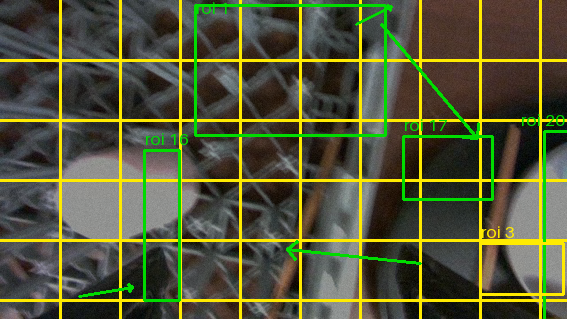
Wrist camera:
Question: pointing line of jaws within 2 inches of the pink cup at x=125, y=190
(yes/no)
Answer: No

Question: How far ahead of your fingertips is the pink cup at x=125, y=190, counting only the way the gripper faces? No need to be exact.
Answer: ~3 inches

